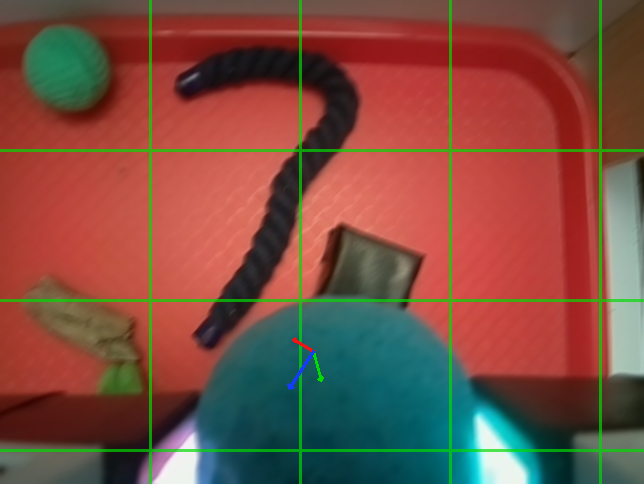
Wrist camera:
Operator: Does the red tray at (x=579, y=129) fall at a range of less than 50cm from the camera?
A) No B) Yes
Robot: B
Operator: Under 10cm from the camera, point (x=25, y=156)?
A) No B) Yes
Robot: A
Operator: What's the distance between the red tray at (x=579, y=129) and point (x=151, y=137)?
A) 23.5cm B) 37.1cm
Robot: A
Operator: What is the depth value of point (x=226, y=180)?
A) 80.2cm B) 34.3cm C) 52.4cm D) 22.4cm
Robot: D
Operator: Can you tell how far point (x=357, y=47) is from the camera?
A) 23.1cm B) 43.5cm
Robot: A
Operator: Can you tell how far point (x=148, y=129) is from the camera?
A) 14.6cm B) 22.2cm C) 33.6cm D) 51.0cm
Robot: B
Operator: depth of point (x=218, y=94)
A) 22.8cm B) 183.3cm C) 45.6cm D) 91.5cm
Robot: A
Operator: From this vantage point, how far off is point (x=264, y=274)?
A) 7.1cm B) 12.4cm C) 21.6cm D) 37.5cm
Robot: C
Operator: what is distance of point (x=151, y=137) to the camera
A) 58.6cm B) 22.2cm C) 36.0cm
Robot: B
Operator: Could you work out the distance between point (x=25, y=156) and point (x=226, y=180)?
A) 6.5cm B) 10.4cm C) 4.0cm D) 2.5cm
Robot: B
